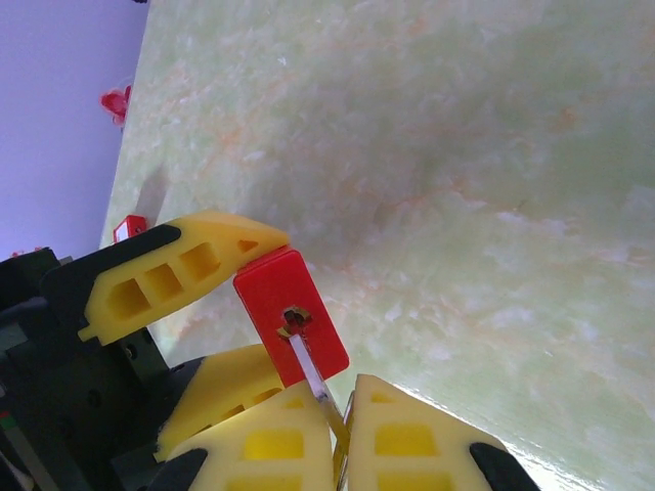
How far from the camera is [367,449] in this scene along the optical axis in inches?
2.48

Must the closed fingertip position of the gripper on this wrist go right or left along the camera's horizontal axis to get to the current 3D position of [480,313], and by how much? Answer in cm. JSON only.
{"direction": "right", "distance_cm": 8.4}

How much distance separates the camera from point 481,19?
242 mm

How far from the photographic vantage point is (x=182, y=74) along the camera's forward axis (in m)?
0.464

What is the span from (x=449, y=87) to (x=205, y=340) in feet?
1.009

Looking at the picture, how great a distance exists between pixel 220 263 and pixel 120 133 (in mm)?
629

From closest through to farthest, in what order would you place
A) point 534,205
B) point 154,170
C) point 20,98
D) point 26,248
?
point 534,205
point 154,170
point 20,98
point 26,248

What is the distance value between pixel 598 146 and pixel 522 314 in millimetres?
93

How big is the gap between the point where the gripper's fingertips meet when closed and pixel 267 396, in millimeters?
47

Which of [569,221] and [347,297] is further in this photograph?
[347,297]

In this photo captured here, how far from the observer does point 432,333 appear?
0.798ft

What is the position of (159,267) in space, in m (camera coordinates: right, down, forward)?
(-0.052, 0.006, 0.120)

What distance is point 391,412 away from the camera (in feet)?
0.243

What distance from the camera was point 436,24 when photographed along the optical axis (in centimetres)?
26.1

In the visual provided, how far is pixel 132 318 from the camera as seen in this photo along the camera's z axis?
11.5 cm

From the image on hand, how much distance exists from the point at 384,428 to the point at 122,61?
0.718m

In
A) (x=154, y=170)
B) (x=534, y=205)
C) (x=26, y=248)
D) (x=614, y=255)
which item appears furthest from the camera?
(x=26, y=248)

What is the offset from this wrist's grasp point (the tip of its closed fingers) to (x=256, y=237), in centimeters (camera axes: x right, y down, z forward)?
(-2.5, -3.9, 3.5)

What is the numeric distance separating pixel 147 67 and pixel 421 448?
59.0 centimetres

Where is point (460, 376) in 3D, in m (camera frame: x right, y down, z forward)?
(0.075, 0.076, 0.230)

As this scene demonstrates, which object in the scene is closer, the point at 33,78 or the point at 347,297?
the point at 347,297

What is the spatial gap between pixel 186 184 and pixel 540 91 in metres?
0.349

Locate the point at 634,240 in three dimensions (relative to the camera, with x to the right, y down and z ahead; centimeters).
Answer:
(14.3, -0.3, 18.5)

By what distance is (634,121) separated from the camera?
18.9cm

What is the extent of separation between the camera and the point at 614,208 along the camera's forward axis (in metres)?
0.191

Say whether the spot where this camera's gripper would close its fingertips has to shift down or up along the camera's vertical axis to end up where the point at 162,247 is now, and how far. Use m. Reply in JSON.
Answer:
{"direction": "up", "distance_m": 0.036}

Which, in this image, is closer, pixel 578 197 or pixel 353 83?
pixel 578 197
